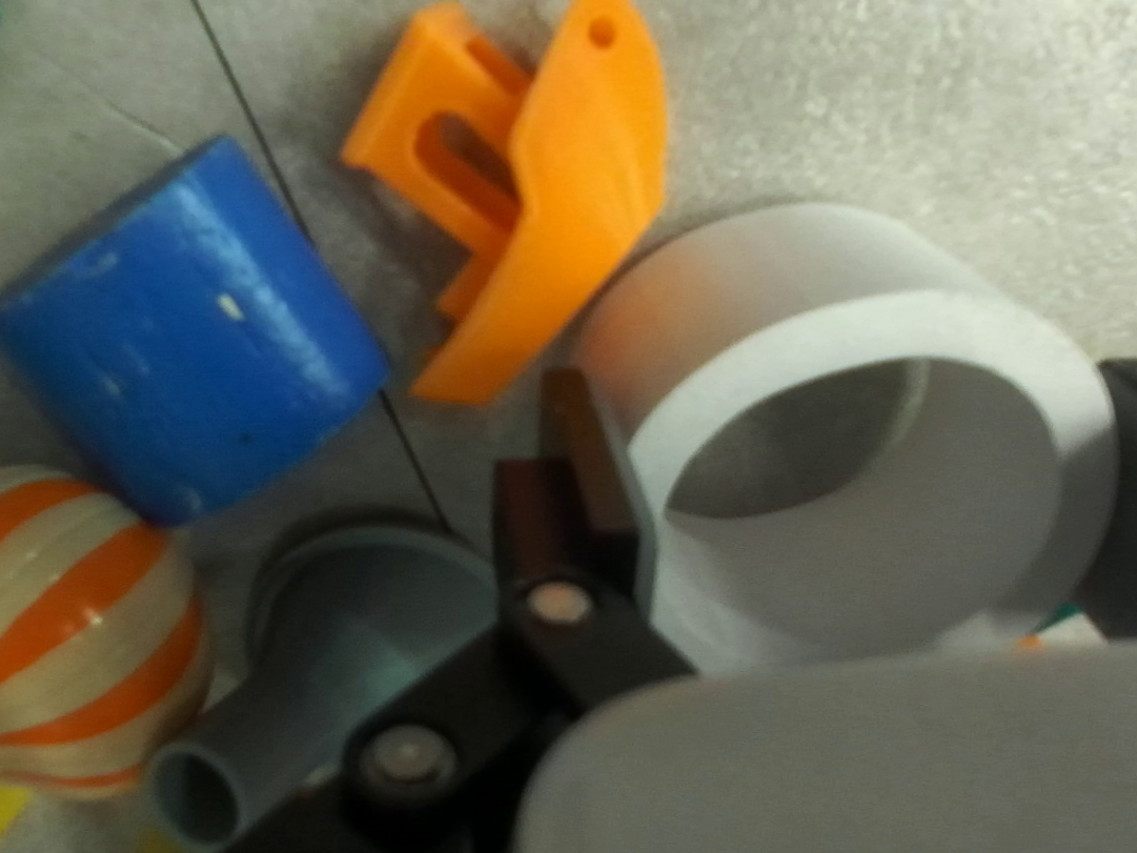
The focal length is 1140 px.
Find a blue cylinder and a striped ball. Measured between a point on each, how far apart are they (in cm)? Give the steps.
Blue cylinder: pixel (181, 337), depth ≈ 14.7 cm
Striped ball: pixel (41, 644), depth ≈ 14.9 cm
Gap across the image ≈ 4.5 cm
Depth gap = 14.9 − 14.7 = 0.2 cm
Distance = √(gap across the image² + depth gap²) = √(4.5² + 0.2²) = 4.5 cm
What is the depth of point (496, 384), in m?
0.161
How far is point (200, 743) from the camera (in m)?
0.156
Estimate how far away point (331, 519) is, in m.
0.194
